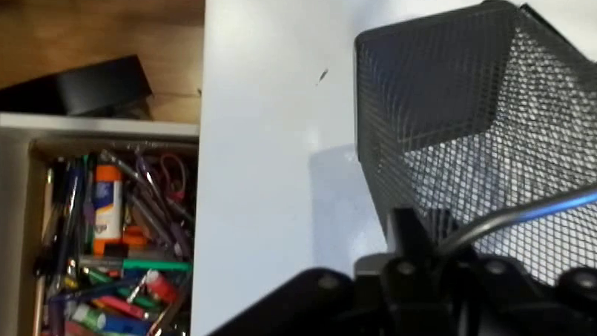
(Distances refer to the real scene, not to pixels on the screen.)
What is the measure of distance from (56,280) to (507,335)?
58.3 cm

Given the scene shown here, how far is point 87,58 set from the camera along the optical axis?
103.3 cm

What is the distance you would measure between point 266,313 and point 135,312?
555 mm

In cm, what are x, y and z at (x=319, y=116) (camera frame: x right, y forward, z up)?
(1.2, 30.2, 2.8)

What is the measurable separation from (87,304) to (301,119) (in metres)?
0.426

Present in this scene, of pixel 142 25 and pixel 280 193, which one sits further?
pixel 142 25

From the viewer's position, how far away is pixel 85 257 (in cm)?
60.3

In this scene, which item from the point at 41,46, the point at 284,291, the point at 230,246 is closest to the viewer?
the point at 284,291

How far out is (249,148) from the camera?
29.6 centimetres

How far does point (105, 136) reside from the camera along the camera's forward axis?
56.6 cm

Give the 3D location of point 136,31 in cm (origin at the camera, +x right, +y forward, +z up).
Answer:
(-30.4, 105.0, 25.6)

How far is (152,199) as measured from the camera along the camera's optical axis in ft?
2.073

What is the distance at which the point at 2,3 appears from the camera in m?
1.017

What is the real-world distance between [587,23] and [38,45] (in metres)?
0.958

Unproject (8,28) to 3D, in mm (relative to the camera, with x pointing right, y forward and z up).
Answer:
(-521, 1016, 250)

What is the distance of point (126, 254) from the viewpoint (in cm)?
62.0

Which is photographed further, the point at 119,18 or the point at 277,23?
the point at 119,18

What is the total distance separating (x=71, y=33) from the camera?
3.386 ft

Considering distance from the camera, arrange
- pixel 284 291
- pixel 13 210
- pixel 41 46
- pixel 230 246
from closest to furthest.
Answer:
pixel 284 291 < pixel 230 246 < pixel 13 210 < pixel 41 46

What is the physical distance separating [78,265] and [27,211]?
0.254 ft

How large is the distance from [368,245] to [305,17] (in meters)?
0.132

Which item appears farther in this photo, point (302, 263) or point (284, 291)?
point (302, 263)

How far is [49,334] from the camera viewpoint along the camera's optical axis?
595 mm
